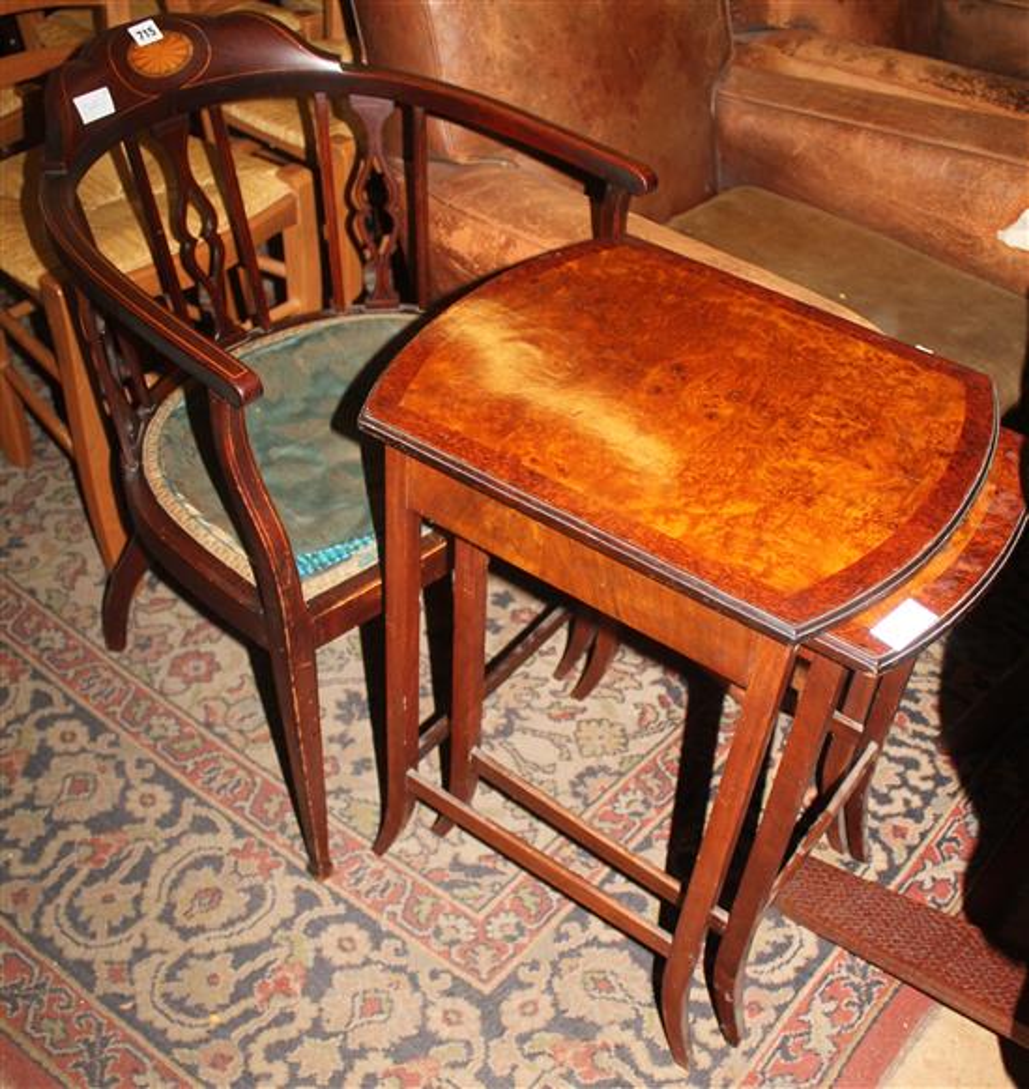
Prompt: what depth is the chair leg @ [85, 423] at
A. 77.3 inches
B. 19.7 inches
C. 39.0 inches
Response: A

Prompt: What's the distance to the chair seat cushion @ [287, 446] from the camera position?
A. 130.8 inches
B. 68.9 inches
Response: B

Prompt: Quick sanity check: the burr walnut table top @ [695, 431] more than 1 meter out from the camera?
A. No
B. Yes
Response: B

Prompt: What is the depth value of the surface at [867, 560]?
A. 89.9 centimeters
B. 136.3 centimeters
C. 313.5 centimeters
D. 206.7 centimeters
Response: B

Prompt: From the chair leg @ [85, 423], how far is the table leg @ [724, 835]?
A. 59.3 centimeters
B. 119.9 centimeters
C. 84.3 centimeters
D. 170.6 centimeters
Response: C

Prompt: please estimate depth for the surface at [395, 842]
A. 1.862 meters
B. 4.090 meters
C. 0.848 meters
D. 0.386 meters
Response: A

